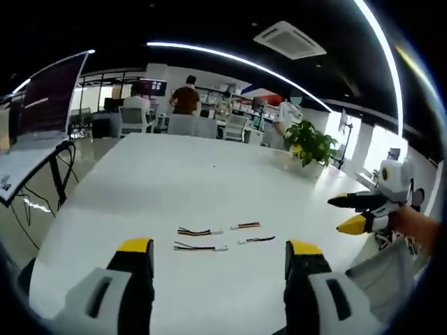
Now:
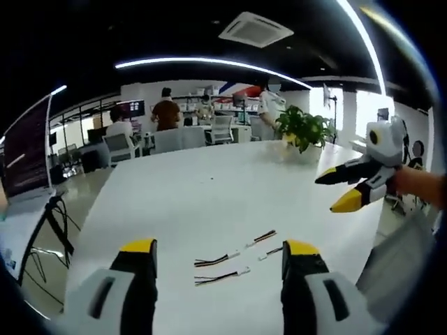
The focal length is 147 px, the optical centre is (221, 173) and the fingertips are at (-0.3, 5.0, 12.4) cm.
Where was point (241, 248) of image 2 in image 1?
[225, 229]
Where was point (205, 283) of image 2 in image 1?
[183, 249]
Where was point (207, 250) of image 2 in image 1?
[192, 222]
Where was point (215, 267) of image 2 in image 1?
[196, 238]
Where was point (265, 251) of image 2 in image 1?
[246, 238]
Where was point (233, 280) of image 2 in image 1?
[211, 254]
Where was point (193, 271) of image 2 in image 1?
[174, 236]
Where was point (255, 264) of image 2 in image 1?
[234, 246]
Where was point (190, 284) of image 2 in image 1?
[169, 247]
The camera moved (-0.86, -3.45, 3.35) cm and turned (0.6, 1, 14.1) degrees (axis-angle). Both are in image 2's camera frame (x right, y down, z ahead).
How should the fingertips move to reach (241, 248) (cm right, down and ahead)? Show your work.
Same point in image 1: (225, 229)
Lens distortion: too large to triangulate
Estimated depth ≈ 27.8 cm
Right of the camera ≈ 4.2 cm
Down from the camera ≈ 15.7 cm
Offset = (right, down, depth) - fingertips = (4.2, 15.7, 27.8) - (-0.3, 5.0, 12.4) = (4.5, 10.7, 15.4) cm
Between the fingers? no
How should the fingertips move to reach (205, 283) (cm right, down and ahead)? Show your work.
Same point in image 1: (183, 249)
Lens distortion: too large to triangulate
Estimated depth ≈ 20.3 cm
Right of the camera ≈ -2.8 cm
Down from the camera ≈ 19.0 cm
Offset = (right, down, depth) - fingertips = (-2.8, 19.0, 20.3) - (-0.3, 5.0, 12.4) = (-2.5, 14.0, 7.9) cm
Between the fingers? no
